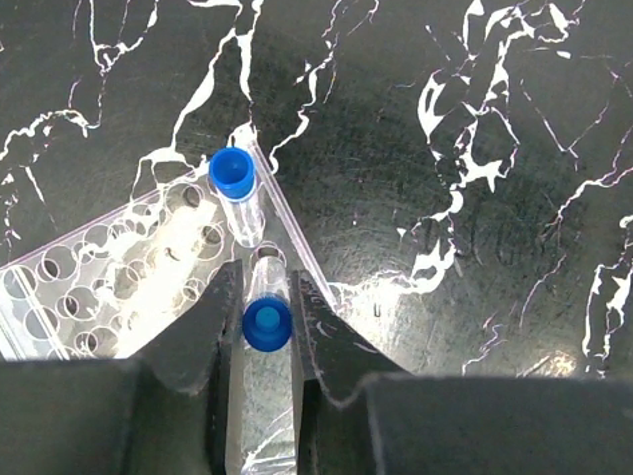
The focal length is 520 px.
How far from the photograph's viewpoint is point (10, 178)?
0.758 feet

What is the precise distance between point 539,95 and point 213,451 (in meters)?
0.227

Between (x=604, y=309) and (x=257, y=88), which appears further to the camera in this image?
(x=604, y=309)

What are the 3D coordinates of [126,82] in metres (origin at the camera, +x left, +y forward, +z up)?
(0.087, 0.229, 0.071)

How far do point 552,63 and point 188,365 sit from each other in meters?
0.229

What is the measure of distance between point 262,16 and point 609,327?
8.60 inches

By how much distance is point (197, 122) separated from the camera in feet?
0.767

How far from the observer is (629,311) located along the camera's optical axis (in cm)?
25.9

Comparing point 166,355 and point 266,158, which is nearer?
point 166,355

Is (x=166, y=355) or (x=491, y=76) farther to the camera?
(x=491, y=76)

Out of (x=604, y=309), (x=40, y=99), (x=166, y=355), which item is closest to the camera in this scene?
(x=166, y=355)

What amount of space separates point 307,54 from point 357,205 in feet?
0.239

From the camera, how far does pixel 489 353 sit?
257 millimetres

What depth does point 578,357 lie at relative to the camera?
0.260 meters

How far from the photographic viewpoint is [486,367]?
0.257 meters

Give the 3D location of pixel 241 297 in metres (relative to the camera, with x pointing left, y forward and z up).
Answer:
(0.018, 0.126, -0.014)

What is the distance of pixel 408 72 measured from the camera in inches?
9.37

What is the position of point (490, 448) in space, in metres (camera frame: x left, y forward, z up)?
(-0.011, 0.033, -0.013)

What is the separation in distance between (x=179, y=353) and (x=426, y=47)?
19.9 cm

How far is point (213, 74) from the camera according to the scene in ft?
0.760

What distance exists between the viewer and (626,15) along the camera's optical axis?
9.50 inches

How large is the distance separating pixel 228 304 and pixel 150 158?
144 millimetres

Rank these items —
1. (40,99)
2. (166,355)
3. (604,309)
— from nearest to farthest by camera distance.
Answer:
(166,355) → (40,99) → (604,309)
